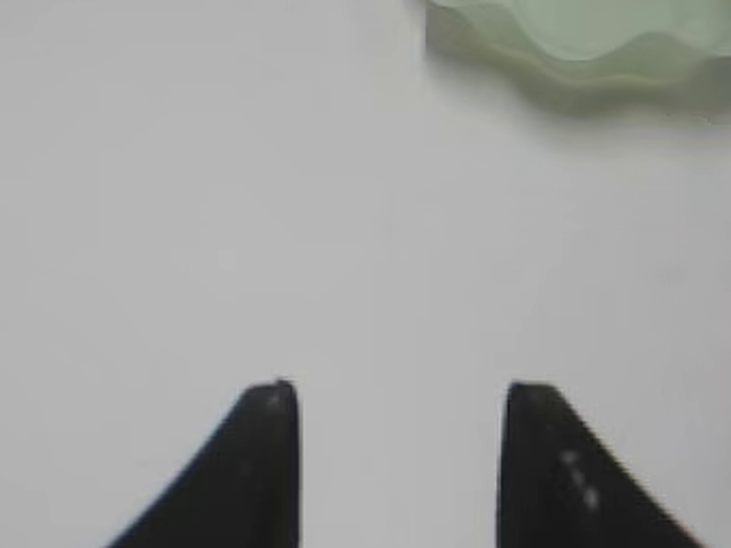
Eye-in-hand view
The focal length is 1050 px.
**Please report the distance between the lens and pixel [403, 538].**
About 37.6 cm from the camera.

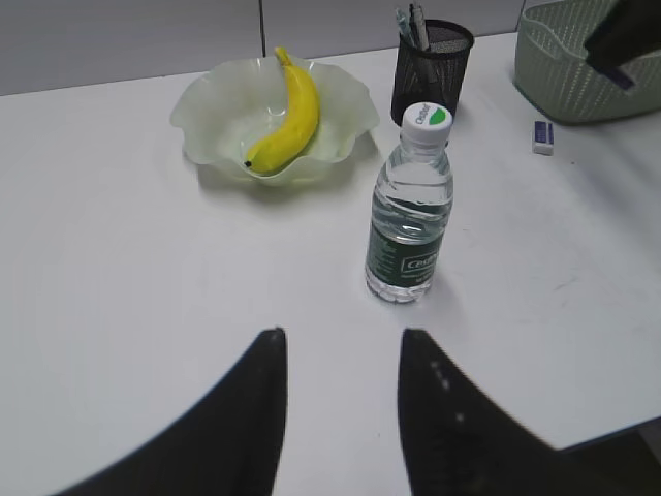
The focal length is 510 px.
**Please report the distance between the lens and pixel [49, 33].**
About 61.0 cm from the camera.

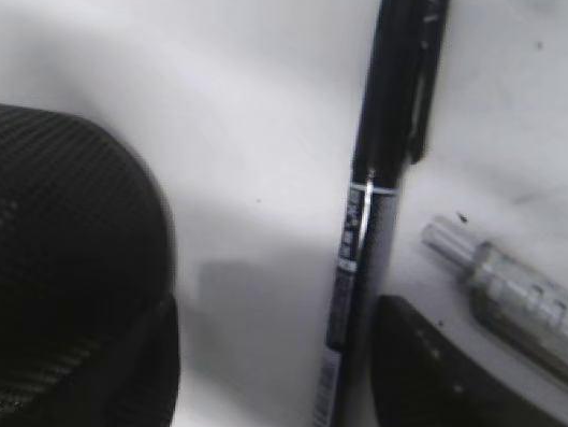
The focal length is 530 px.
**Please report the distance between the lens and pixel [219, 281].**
About 13.7 cm from the camera.

